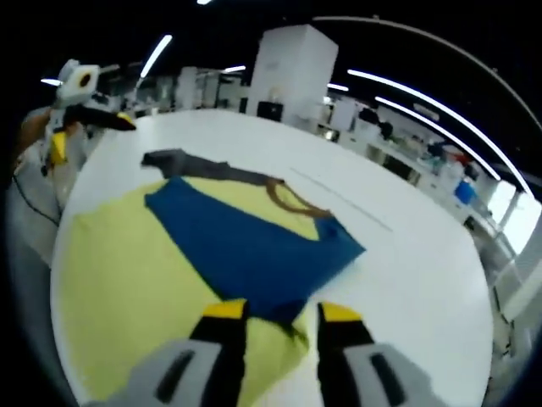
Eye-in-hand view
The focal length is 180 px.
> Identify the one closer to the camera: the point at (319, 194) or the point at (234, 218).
The point at (234, 218)
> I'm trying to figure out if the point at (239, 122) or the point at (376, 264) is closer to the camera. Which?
The point at (376, 264)
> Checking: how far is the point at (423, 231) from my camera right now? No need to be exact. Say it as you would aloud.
Three hundred sixty-two millimetres
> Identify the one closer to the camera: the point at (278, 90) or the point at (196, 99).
The point at (278, 90)
